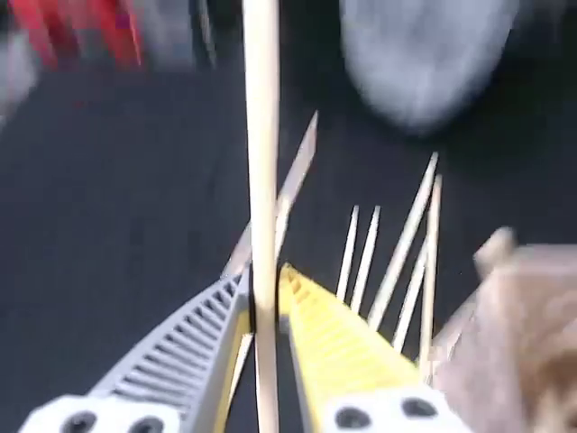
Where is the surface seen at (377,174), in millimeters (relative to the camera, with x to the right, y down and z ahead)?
(81, -38, 366)

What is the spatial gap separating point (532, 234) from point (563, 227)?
0.03 metres

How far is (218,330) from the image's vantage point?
4.03 inches

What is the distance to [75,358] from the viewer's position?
1.092 ft

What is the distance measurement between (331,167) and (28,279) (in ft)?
0.98

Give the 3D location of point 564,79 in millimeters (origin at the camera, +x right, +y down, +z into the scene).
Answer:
(255, -126, 374)

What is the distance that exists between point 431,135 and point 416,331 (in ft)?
0.58

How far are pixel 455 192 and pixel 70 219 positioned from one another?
362 millimetres

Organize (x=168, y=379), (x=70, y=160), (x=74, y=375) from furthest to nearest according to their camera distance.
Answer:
(x=70, y=160) → (x=74, y=375) → (x=168, y=379)

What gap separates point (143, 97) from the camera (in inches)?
18.47

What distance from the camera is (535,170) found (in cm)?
34.2

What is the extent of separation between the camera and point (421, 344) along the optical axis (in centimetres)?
29.5

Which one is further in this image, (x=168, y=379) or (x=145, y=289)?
(x=145, y=289)

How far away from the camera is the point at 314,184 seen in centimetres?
37.4

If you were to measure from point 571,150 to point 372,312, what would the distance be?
224 millimetres

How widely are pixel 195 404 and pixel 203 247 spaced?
292 millimetres

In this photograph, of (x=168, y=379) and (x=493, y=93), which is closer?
(x=168, y=379)

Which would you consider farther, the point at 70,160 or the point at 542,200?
the point at 70,160

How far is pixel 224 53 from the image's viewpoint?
476mm

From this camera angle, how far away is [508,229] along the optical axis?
32.4 cm

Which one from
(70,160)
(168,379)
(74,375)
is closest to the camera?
(168,379)

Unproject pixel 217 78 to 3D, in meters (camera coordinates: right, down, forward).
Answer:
(-0.079, -0.156, 0.462)

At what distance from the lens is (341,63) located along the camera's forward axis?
438 millimetres
